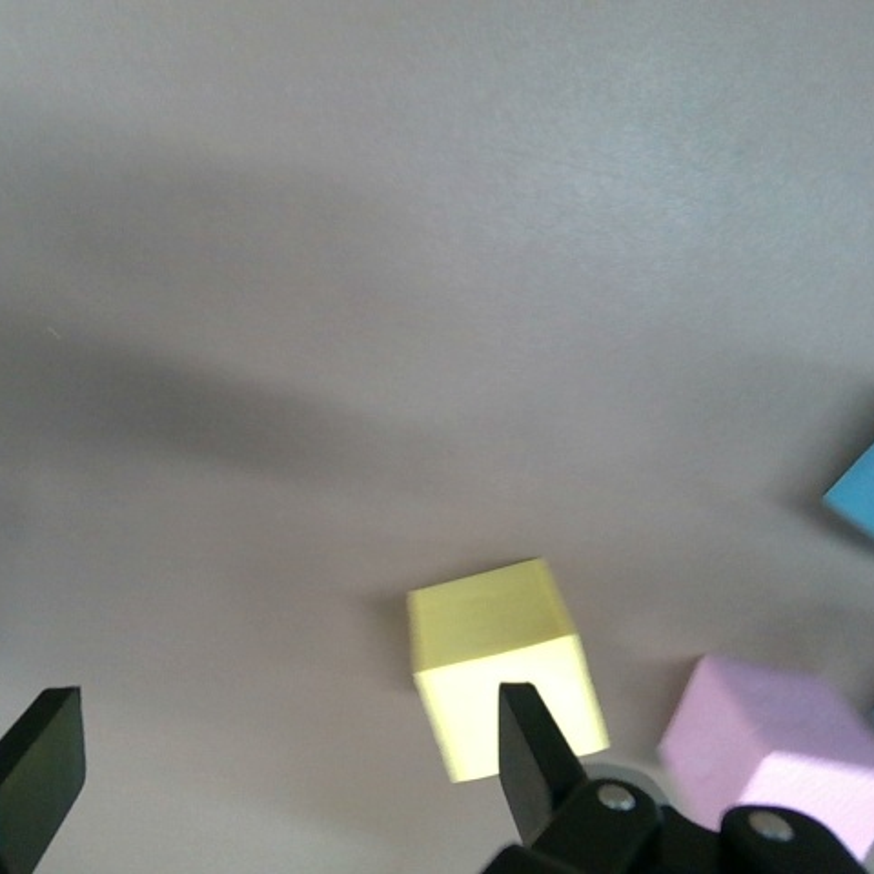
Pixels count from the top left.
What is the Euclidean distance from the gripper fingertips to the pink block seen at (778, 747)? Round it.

24 cm

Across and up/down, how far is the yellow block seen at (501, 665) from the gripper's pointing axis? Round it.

7 cm right, then 4 cm down

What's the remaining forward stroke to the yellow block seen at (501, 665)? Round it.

10 cm

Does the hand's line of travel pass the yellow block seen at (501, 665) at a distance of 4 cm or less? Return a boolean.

False

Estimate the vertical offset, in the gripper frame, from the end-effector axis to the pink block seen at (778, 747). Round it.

8 cm down

